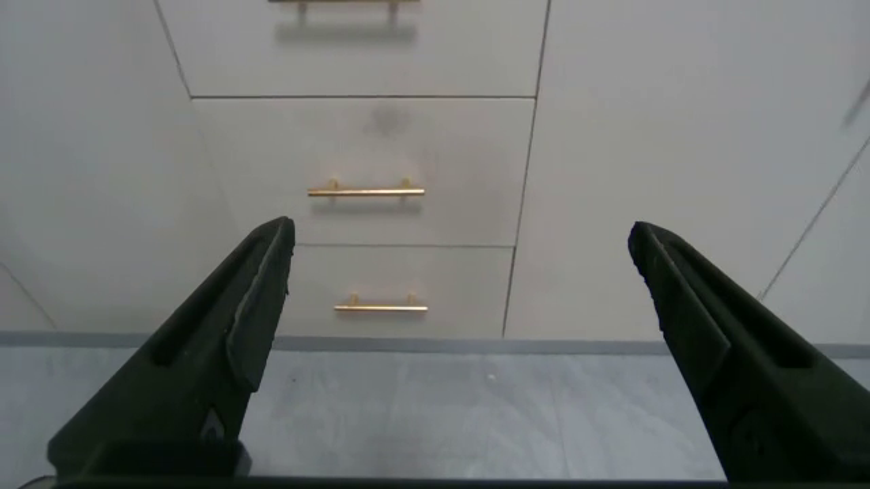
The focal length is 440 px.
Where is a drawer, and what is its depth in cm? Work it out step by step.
Location: (288, 144)
Edges: (216, 172), (524, 172)
Apparent span = 524 - 216 = 308 px
Actual span ≈ 41.3 cm
Distance from the camera = focal length · actual span / apparent span = 440 · 41.3 / 308 = 59.0 cm
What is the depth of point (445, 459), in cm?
70.5
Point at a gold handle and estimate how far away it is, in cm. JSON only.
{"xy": [351, 306], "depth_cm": 76.9}
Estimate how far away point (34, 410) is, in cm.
77.2
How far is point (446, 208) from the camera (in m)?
0.633
